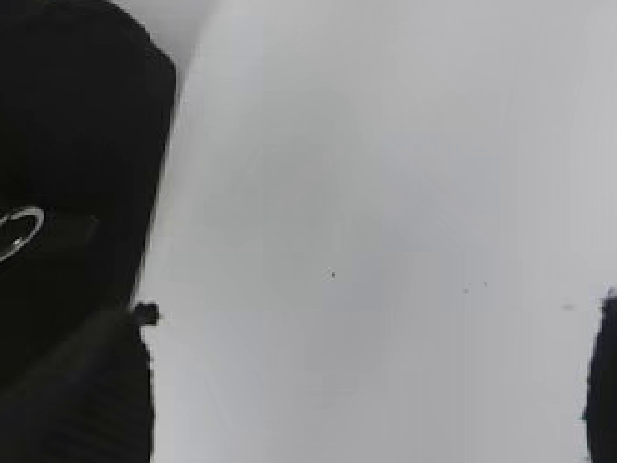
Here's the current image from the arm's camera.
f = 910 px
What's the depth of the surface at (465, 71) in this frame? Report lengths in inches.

~15.8 inches

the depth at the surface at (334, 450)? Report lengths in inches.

~15.8 inches

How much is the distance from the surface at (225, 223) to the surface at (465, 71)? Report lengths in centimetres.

~12.6 centimetres

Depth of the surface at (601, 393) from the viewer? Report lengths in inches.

~4.5 inches

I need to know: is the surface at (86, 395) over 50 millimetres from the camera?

Yep

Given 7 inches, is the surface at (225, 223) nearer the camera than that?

Nope

